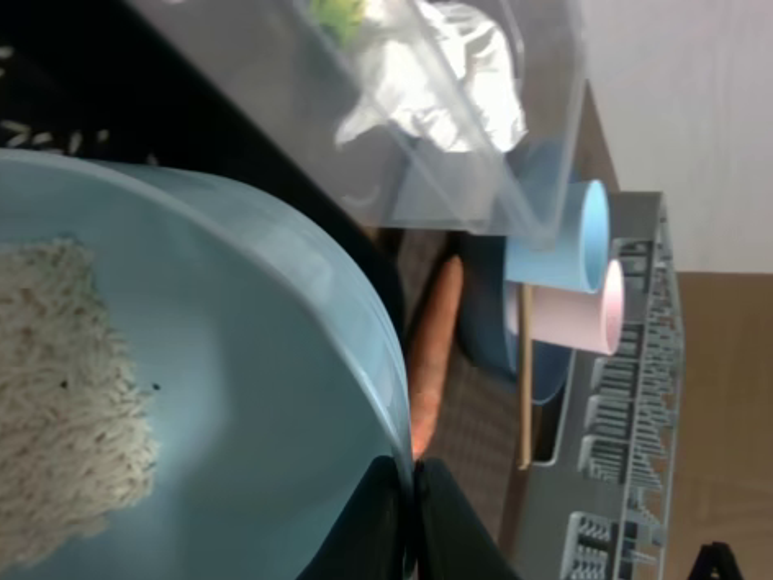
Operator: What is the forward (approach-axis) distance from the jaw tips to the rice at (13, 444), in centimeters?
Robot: 2.9 centimeters
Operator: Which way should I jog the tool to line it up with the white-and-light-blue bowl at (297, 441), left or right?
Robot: left
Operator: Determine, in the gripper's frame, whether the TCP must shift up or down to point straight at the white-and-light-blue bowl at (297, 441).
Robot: down
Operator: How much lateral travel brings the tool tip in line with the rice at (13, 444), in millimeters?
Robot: 95 millimeters to the left
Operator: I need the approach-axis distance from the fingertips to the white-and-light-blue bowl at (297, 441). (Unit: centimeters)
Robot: 3.8 centimeters
